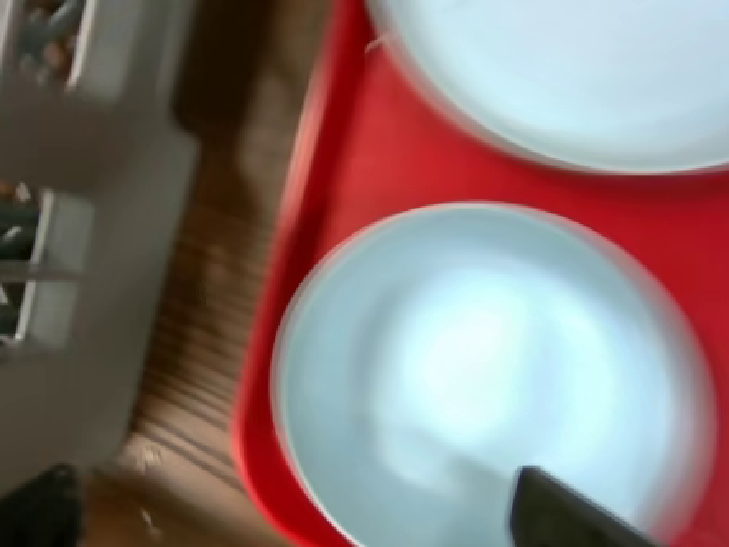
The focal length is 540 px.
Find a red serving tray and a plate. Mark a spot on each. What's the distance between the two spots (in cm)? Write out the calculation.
Red serving tray: at (723, 231), depth ≈ 17.1 cm
Plate: at (486, 346), depth ≈ 19.4 cm
Gap across the image ≈ 7.9 cm
Depth gap = 19.4 − 17.1 = 2.3 cm
Straight-line distance = √(gap across the image² + depth gap²) = √(7.9² + 2.3²) = 8.2 cm
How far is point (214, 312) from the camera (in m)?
0.237
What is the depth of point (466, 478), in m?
0.191
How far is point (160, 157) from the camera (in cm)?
21.5
